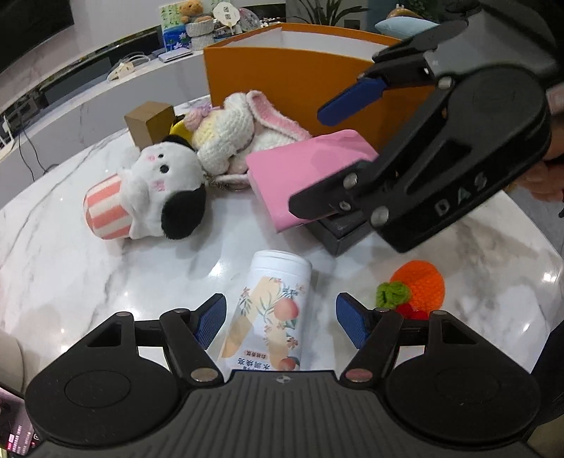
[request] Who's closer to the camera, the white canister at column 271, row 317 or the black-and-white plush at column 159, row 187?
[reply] white canister
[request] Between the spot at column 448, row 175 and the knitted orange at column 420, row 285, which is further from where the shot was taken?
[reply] knitted orange at column 420, row 285
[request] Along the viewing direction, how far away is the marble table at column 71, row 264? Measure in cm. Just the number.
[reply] 20.6
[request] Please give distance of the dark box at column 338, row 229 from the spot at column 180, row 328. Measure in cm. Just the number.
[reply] 13.2
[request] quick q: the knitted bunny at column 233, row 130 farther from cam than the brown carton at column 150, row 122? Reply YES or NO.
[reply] NO
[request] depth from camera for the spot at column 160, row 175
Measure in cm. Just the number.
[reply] 18.2
